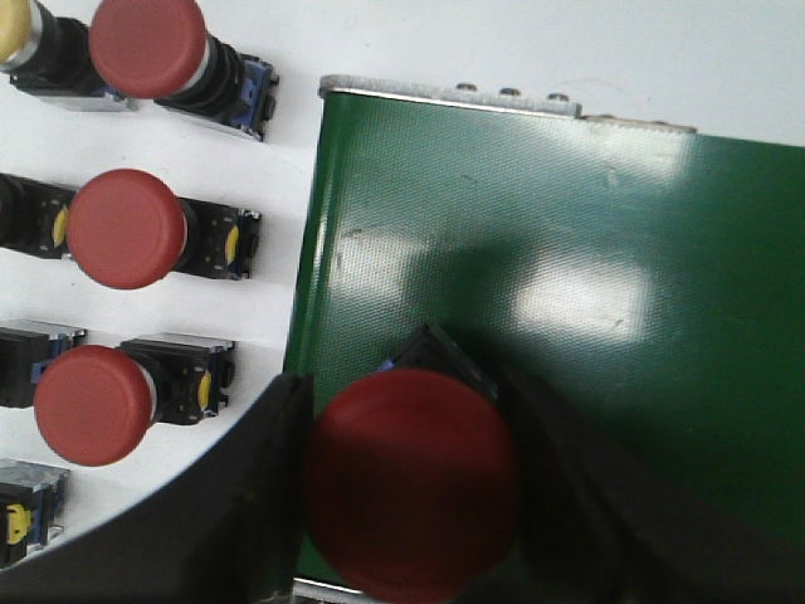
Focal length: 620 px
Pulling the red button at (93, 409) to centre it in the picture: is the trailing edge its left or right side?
left

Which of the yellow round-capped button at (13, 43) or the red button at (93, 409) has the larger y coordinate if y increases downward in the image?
the red button

